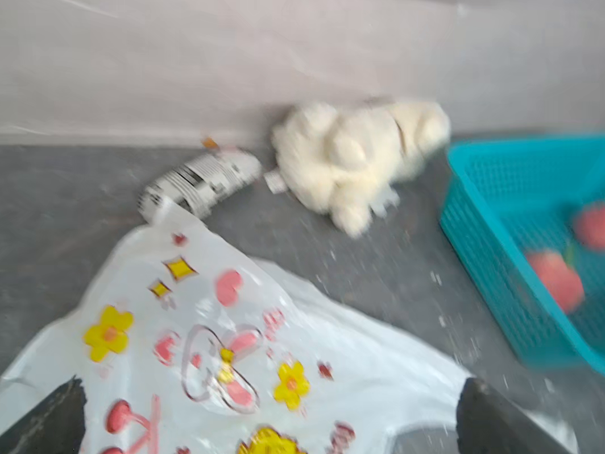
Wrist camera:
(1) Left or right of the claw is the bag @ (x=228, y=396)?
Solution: left
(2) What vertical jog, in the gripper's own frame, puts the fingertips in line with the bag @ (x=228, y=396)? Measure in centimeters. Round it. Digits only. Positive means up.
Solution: -19
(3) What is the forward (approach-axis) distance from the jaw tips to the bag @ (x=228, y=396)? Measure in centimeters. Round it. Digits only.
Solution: 15
